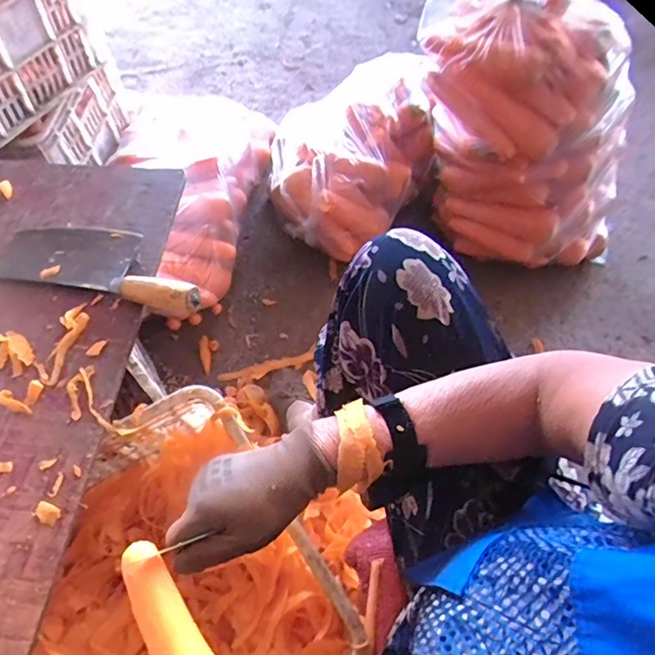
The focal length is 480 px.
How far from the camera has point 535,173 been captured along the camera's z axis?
79.3cm

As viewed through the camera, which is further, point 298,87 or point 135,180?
point 298,87

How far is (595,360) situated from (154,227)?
1.628 ft

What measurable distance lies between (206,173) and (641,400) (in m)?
0.777

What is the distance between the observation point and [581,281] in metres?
0.969

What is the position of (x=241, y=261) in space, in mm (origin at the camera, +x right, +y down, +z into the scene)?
(-185, -138, 1032)

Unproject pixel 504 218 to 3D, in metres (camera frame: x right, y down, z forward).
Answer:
(0.305, -0.187, 0.861)

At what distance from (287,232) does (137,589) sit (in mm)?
806

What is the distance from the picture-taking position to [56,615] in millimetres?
533

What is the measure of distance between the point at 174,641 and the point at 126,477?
1.219 feet

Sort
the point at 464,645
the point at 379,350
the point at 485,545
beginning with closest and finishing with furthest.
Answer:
the point at 464,645 < the point at 485,545 < the point at 379,350

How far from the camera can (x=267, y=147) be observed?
107.2 cm

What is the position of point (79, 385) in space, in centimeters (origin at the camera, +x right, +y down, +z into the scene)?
(-25.9, 6.1, 49.4)

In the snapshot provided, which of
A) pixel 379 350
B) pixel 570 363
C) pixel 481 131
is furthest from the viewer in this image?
pixel 481 131

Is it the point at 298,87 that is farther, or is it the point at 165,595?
the point at 298,87

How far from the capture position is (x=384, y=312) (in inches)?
18.96

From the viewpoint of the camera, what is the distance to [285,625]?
529 millimetres

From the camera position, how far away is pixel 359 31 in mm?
1367

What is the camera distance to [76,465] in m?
0.452

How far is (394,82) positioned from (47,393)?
0.819m

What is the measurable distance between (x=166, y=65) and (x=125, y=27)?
22.4cm

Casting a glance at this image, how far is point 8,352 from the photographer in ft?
1.679

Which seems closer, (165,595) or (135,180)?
(165,595)
